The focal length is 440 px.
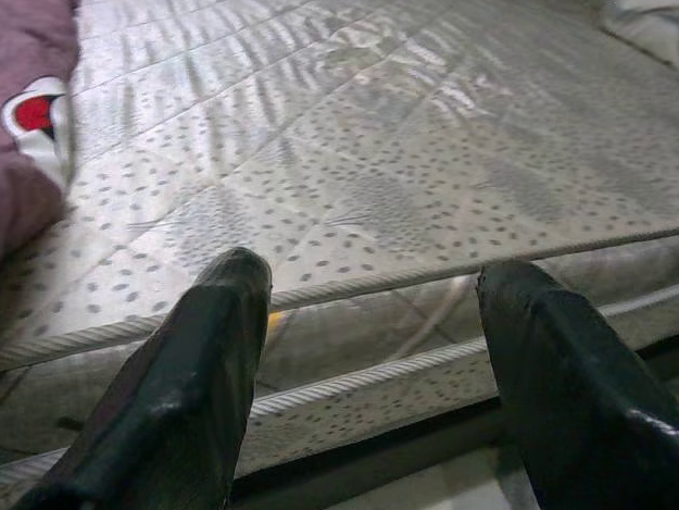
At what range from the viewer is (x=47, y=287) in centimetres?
27.0

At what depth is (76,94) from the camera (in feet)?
1.424

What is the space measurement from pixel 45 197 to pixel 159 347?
292 millimetres

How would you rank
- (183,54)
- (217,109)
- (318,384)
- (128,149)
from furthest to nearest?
(183,54) > (217,109) > (128,149) > (318,384)

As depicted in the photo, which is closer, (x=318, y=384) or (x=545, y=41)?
(x=318, y=384)

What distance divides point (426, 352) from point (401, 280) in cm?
6.9

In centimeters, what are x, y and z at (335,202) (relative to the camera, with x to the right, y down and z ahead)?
(-0.4, -4.4, 37.6)

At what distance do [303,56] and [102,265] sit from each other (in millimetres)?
420

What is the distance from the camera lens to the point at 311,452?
0.410 meters

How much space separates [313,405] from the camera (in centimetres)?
33.3

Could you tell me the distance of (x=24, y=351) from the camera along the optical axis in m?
0.239

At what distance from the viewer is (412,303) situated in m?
0.324

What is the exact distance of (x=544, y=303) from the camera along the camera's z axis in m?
0.074

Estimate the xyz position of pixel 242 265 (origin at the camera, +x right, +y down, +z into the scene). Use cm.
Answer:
(-1.9, 0.2, 8.7)

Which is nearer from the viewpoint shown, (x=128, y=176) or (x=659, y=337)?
(x=128, y=176)

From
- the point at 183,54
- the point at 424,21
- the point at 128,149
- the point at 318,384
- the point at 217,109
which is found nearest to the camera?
the point at 318,384

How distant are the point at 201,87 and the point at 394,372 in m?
0.366

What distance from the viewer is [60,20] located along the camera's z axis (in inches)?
19.69

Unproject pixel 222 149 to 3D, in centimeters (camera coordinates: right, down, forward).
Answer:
(-10.8, -9.7, 40.7)

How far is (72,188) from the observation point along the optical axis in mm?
337

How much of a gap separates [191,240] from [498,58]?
61.6cm

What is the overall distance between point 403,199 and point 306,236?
0.105 m

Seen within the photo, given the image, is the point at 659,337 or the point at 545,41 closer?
the point at 659,337
